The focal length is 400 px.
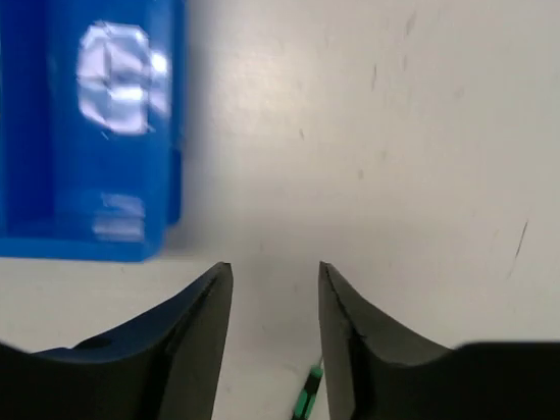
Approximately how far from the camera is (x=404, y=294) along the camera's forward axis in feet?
1.01

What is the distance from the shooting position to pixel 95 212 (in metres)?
0.28

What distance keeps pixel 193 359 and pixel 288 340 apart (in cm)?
23.1

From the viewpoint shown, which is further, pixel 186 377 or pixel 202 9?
pixel 202 9

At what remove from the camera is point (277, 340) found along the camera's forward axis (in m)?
0.31

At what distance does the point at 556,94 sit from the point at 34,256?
0.36m

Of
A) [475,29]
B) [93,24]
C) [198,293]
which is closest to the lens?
[198,293]

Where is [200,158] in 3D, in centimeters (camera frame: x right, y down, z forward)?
(-5.6, -3.6, 28.4)

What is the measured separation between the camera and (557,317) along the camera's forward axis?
0.32m

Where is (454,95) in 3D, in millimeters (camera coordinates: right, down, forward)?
(127, -83, 289)

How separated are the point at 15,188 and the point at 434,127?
0.28m

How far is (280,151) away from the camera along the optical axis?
28.7cm

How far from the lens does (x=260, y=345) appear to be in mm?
306

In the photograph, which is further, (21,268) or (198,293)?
(21,268)

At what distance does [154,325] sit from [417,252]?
0.838ft

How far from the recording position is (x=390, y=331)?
0.08m

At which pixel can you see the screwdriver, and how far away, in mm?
[303, 417], 307 mm

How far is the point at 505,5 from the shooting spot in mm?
283
